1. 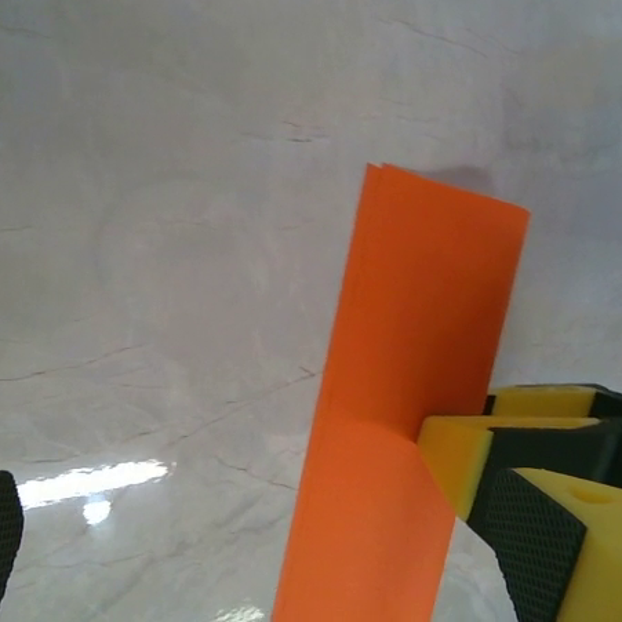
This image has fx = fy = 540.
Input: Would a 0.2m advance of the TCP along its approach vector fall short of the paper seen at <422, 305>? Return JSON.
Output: {"estimate": false}
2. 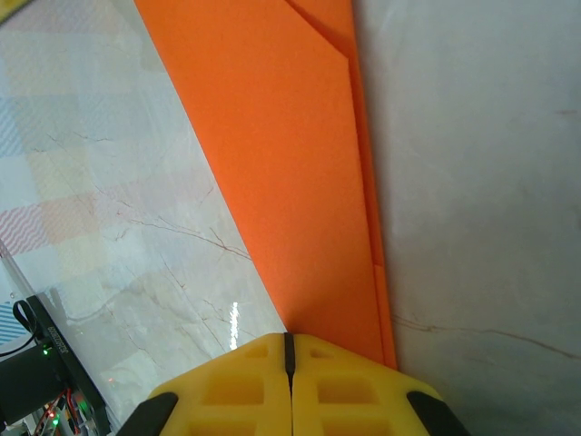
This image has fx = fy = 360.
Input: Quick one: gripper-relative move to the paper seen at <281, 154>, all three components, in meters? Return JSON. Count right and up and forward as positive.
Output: {"right_m": -0.002, "up_m": 0.052, "forward_m": 0.003}
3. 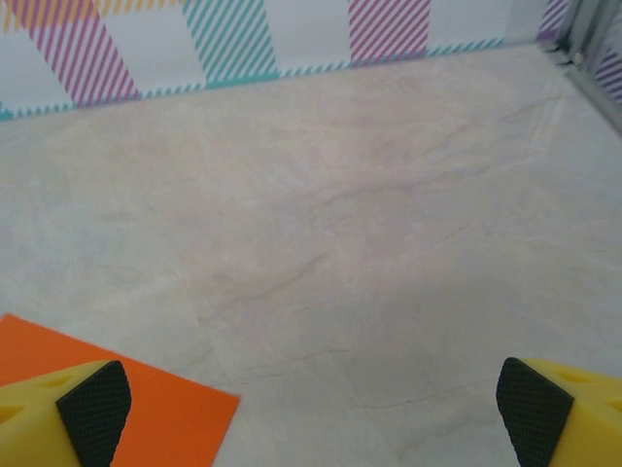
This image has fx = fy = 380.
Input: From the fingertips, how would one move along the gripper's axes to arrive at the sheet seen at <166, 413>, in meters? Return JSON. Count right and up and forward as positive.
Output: {"right_m": -0.080, "up_m": -0.111, "forward_m": 0.078}
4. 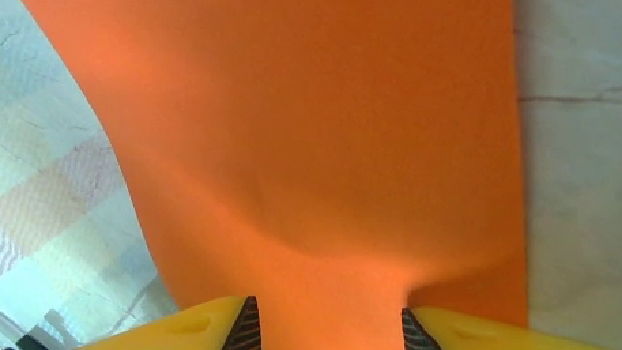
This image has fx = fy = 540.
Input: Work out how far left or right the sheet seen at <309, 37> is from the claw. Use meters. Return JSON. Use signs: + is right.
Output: {"right_m": -0.004}
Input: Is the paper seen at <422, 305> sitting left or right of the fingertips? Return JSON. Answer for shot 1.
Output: {"estimate": "right"}
